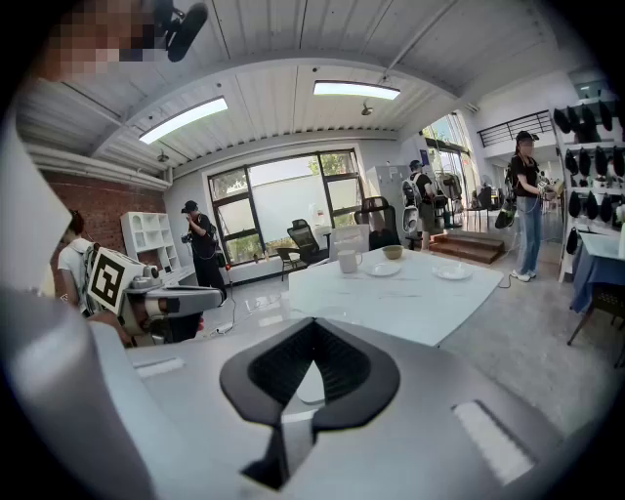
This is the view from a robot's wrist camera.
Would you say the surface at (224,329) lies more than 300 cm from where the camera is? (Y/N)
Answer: N
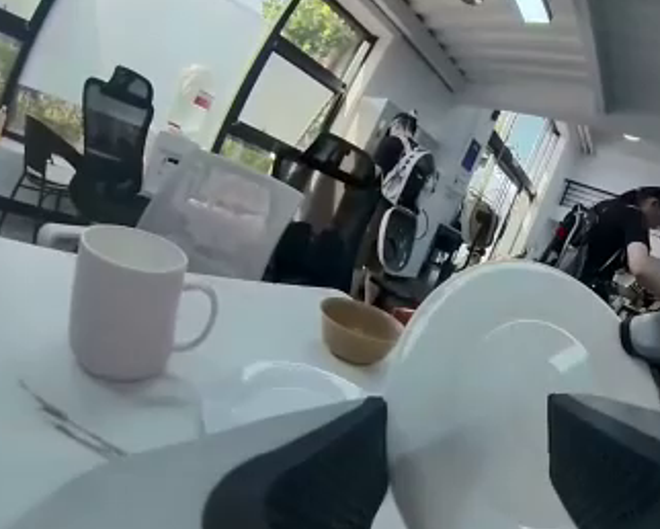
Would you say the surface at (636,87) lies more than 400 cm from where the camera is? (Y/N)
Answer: N
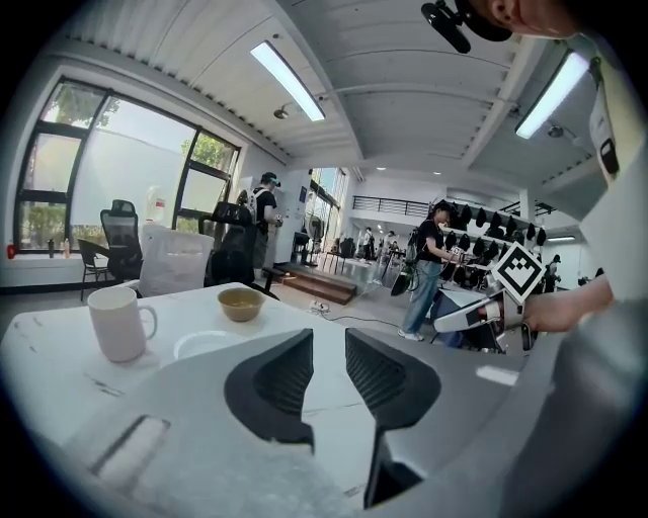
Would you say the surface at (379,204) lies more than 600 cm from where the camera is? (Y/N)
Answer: N
